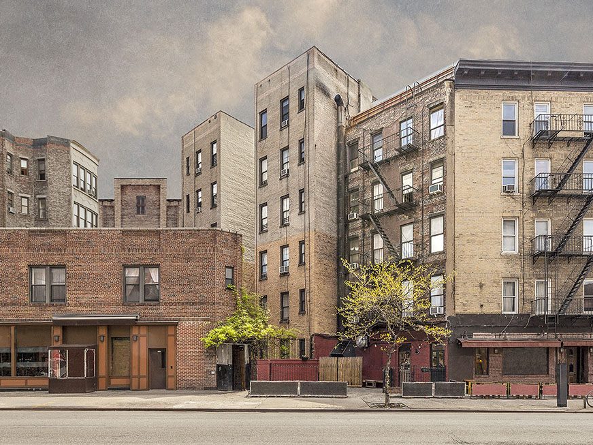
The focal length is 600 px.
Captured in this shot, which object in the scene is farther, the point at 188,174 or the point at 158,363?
the point at 188,174

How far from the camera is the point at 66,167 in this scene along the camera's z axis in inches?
2160

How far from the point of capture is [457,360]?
3245 cm

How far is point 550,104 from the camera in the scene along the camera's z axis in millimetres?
34337

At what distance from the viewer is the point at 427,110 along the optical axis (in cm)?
3622

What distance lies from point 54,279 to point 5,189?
23294 mm

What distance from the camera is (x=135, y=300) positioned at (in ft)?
104

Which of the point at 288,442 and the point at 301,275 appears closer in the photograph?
the point at 288,442

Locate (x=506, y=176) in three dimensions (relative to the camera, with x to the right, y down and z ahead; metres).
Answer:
(12.07, -2.62, 34.06)

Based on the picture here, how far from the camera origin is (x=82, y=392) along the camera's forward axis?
29090 mm

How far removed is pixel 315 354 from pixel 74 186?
29.9 metres

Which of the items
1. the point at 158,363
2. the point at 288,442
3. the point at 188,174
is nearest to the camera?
the point at 288,442

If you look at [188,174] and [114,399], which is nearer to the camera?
[114,399]

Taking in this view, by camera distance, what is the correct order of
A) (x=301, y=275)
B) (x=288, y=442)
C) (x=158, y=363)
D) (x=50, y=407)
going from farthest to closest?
(x=301, y=275), (x=158, y=363), (x=50, y=407), (x=288, y=442)

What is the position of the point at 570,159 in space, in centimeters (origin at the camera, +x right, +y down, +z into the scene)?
(1560, -361, 3375)

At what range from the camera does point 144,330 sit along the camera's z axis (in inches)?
1233

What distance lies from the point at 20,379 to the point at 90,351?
173 inches

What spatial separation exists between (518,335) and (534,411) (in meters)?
9.89

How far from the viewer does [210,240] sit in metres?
32.2

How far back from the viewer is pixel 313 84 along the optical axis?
137 feet

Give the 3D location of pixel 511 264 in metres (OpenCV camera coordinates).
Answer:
(12.10, 2.37, 33.37)

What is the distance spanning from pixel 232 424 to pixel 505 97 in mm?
25191

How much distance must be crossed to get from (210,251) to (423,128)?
1497 centimetres
